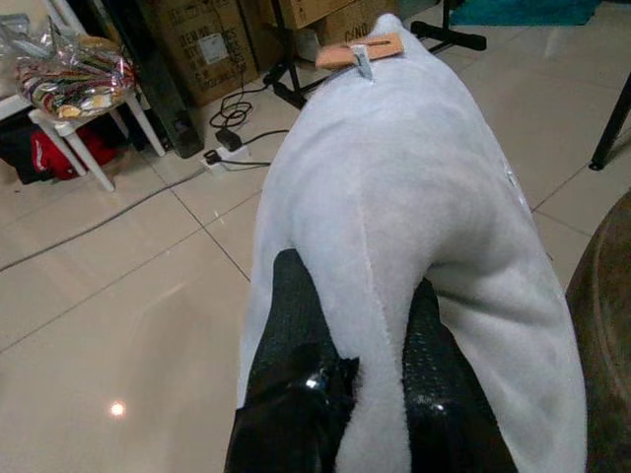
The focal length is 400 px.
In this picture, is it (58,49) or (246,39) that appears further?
(246,39)

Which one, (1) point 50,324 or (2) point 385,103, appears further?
(1) point 50,324

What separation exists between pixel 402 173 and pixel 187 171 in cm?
121.2

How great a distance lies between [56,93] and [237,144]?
47.5 cm

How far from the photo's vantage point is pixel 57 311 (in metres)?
0.926

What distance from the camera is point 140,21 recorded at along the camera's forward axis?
3.423 feet

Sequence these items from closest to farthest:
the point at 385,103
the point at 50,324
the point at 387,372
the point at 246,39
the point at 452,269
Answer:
1. the point at 387,372
2. the point at 452,269
3. the point at 385,103
4. the point at 50,324
5. the point at 246,39

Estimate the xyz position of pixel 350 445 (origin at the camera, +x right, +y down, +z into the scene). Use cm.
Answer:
(0.5, 3.0, 5.6)

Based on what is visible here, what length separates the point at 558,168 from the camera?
2.884ft

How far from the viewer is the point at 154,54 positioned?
1101mm

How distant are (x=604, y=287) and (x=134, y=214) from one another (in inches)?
43.12

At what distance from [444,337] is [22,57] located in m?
1.294

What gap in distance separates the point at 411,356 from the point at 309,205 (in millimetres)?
35

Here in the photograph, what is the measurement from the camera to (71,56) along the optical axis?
1.001m

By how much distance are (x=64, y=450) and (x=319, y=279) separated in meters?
0.865

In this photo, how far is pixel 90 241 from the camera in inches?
42.38

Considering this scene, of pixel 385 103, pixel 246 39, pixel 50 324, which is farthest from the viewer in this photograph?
pixel 246 39

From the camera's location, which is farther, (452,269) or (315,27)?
(315,27)

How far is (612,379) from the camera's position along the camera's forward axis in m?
0.259

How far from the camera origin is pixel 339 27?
1.358 m

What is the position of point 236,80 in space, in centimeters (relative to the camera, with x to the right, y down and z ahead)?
(-30.9, -58.0, 151.6)

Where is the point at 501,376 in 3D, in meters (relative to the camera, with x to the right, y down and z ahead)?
(0.045, 0.035, 0.098)

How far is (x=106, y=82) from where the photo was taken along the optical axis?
3.500 feet
